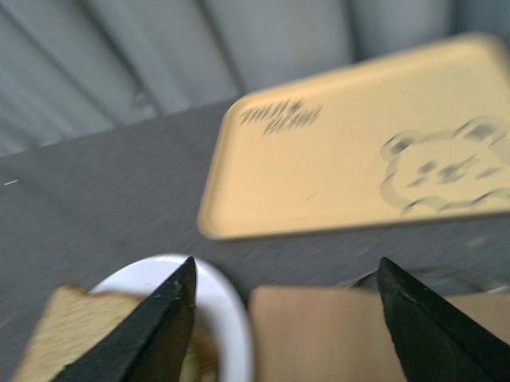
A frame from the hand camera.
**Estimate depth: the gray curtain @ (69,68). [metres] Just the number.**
0.45

